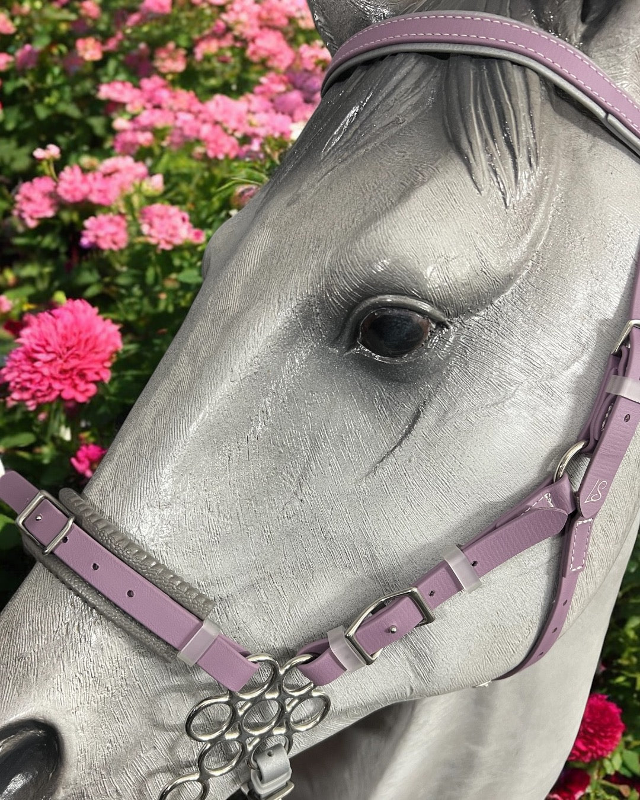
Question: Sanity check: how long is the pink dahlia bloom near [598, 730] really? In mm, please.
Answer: I'd say 66 mm.

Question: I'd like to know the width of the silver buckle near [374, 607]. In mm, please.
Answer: Around 30 mm, I'd say.

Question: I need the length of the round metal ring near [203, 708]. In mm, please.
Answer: It's about 33 mm long.

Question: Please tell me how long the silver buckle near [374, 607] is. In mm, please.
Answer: Roughly 51 mm.

